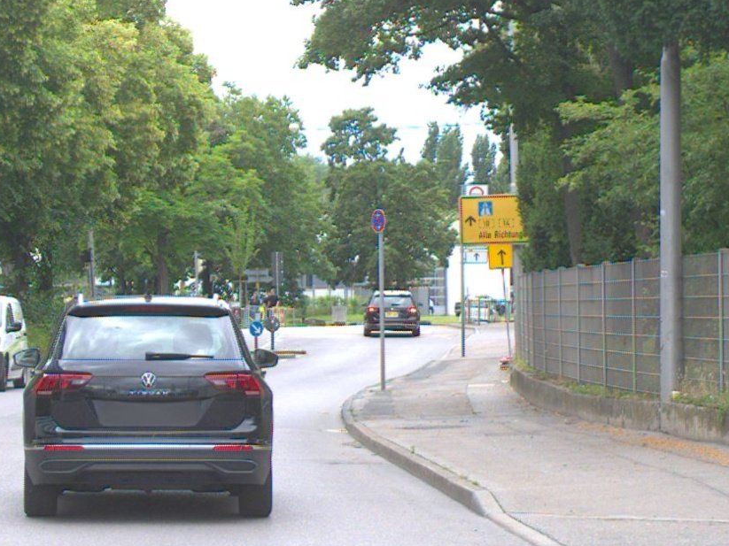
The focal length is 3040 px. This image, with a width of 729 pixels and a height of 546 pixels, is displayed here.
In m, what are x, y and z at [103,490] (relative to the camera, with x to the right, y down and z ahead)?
(-1.80, 1.49, 20.81)

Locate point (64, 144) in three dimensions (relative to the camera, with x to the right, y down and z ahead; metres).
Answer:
(-6.47, -2.75, 65.36)

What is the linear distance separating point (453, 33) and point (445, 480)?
852 inches

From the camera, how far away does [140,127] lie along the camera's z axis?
3060 inches

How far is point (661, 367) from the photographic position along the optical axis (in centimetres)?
3364

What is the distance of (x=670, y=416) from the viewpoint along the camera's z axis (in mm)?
31638

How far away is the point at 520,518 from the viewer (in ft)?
72.9

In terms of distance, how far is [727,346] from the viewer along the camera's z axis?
29.6 m

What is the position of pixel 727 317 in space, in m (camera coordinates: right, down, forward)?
(3.50, 0.43, 29.55)

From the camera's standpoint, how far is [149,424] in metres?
21.0

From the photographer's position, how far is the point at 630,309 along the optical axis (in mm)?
35899

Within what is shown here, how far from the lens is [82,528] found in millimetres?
21476

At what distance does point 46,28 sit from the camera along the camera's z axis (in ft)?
204
